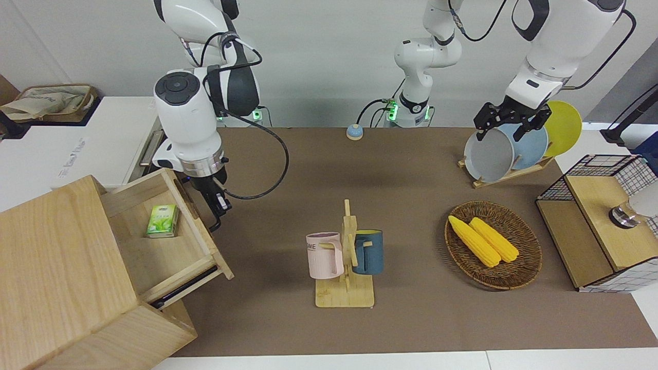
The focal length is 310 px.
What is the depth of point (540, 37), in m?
0.56
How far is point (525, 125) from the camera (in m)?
0.71
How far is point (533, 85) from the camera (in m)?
0.58
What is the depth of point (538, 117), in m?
0.71
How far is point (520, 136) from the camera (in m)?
0.75
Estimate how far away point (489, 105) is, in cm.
68.9
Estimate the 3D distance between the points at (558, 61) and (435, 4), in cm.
58.3
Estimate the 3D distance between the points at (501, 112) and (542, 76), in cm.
11.8
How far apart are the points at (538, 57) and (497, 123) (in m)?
0.16
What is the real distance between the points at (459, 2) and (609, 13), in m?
0.60
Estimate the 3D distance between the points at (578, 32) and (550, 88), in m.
0.10
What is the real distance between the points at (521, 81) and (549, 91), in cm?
5.0
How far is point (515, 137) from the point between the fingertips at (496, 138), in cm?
4.3
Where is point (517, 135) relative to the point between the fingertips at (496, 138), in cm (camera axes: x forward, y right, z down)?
-1.3, 4.4, -0.6
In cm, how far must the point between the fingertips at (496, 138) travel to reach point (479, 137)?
5.0
